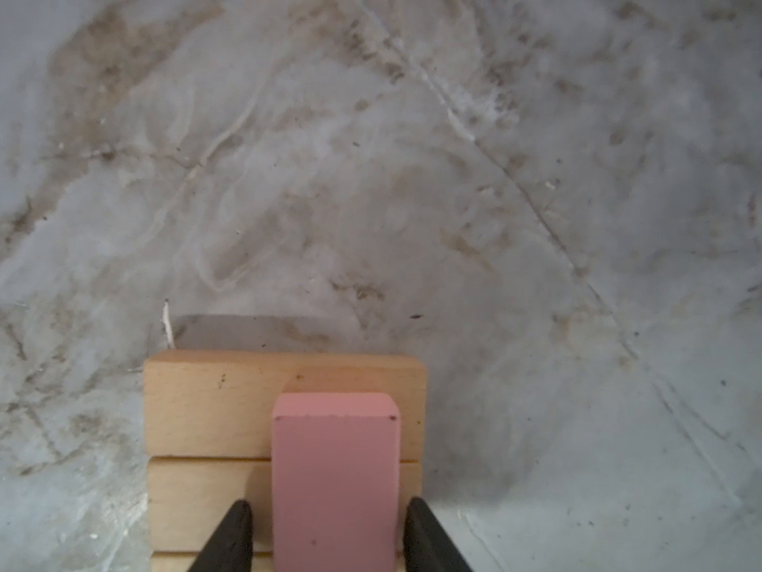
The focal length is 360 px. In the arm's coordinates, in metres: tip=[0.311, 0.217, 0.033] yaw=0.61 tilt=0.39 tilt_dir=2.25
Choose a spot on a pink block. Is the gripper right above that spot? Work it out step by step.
Pink block: pixel (335, 454)
Spot straight below the gripper: (325, 518)
Gap right in the image: about 0.002 m
Gap up in the image: about 0.023 m
Image right, in the arm's axes = (cos(yaw), sin(yaw)) = (cos(0.61), sin(0.61)) = (0.820, 0.573)
Image up, in the arm's axes = (-sin(yaw), cos(yaw)) = (-0.573, 0.820)
Move = gap right * image right + gap up * image up = 0.002 * (0.820, 0.573) + 0.023 * (-0.573, 0.820) = (-0.012, 0.020) m
New position = tip + move = (0.311, 0.217) + (-0.012, 0.020) = (0.299, 0.237) m
Length of the move = sqrt((-0.012)^2 + 0.020^2) = 0.023 m
Lined up (within 0.02 m)? 0.023 >= 0.02, so no
